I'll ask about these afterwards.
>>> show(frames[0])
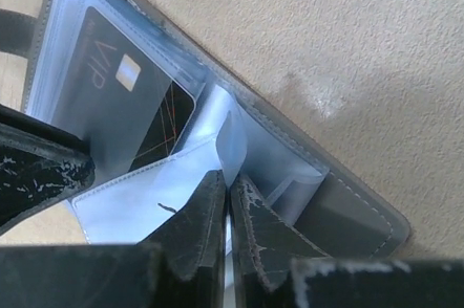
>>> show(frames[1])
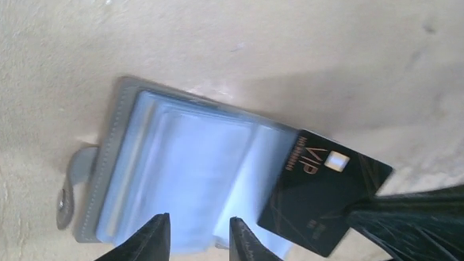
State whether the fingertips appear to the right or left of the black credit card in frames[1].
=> left
